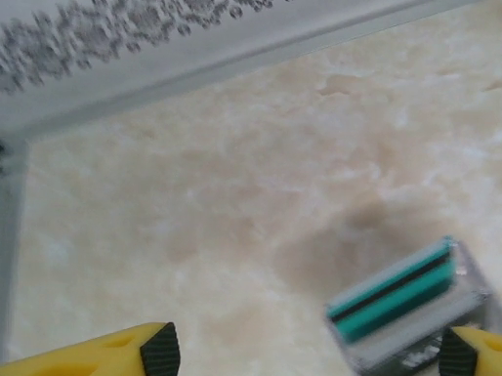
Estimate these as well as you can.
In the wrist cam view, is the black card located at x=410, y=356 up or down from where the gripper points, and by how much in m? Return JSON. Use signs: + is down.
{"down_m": 0.117}
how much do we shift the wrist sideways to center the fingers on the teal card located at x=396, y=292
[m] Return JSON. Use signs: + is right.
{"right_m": 0.056}
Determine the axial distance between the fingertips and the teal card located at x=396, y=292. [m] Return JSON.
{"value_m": 0.128}
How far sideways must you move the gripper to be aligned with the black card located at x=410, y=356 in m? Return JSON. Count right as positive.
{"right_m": 0.063}
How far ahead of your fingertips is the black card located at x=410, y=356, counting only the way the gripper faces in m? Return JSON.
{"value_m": 0.102}
